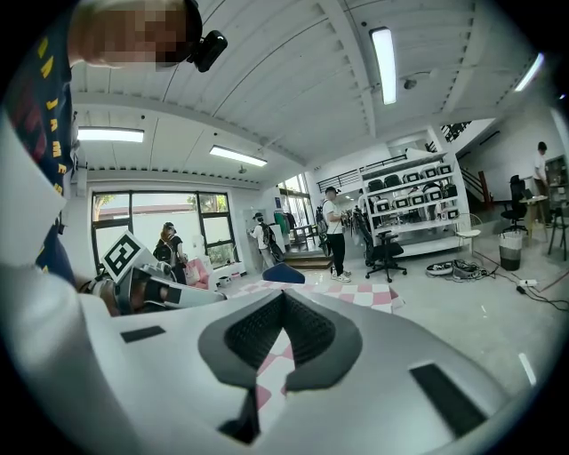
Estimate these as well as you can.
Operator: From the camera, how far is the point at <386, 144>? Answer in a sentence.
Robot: From the lens, the point at <386, 144> is about 591 centimetres away.
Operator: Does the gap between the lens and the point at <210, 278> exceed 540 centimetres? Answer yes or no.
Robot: No
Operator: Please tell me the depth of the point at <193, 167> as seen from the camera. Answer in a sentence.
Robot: Judging by eye, the point at <193, 167> is 269 centimetres from the camera.
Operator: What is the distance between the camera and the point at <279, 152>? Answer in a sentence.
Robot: Looking through the camera, the point at <279, 152> is about 277 centimetres away.
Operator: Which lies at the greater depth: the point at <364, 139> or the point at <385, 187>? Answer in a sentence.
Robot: Measured from the camera, the farther of the point at <364, 139> and the point at <385, 187> is the point at <364, 139>.
